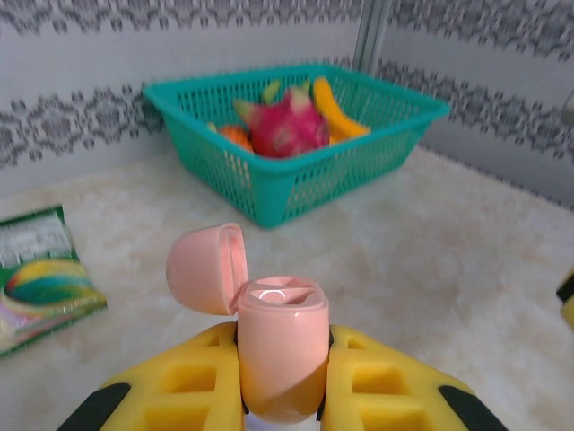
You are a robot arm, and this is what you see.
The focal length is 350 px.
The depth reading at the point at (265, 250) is 14.7 in.
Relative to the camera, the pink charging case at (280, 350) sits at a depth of 2.7 in.
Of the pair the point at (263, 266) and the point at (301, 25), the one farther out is the point at (301, 25).
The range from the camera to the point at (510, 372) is 11.1 in.
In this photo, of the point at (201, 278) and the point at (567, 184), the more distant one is the point at (567, 184).
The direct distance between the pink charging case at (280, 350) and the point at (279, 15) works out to 23.4 in.
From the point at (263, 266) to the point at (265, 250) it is 1.0 in.
